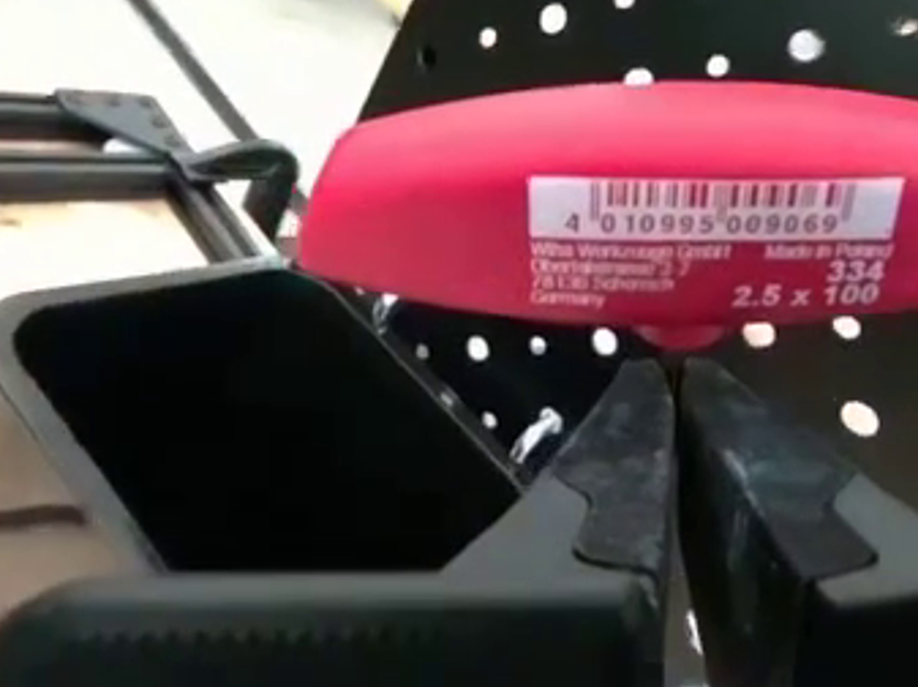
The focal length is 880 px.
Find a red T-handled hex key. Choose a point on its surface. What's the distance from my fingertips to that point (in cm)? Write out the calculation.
Where the fingertips would meet: at (662, 393), depth ≈ 10.9 cm
Red T-handled hex key: at (693, 208), depth ≈ 8.3 cm
Ahead = object depth − fingertip depth = 8.3 − 10.9 = -2.6 cm
Right of the fingertips ≈ 0.0 cm
Down from the fingertips ≈ -2.2 cm
Total distance = √(ahead² + right² + down²) = √((-2.6)² + 0.0² + (-2.2)²) = 3.4 cm
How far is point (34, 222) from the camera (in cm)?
43.9
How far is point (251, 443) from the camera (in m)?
0.22
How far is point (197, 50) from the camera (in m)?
2.31
